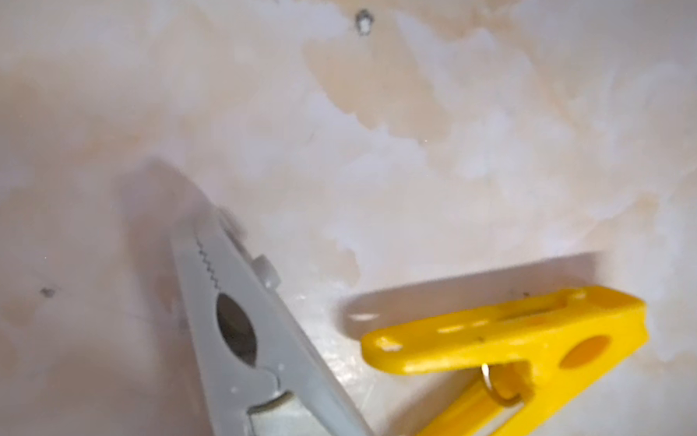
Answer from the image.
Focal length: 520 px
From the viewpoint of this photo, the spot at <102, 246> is 7.5cm away.
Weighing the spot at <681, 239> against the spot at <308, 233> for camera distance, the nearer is the spot at <308, 233>.
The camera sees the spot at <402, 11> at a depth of 9.2cm.
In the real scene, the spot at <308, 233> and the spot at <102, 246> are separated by 3.4cm, point to point.
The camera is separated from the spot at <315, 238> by 9.1cm.
